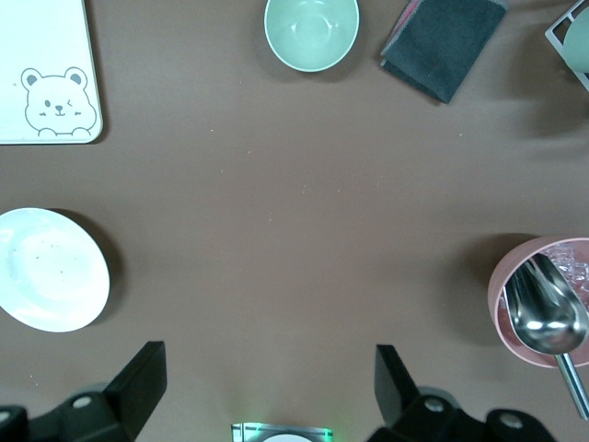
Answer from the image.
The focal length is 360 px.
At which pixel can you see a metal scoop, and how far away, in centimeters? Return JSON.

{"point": [545, 308], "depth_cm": 50.3}

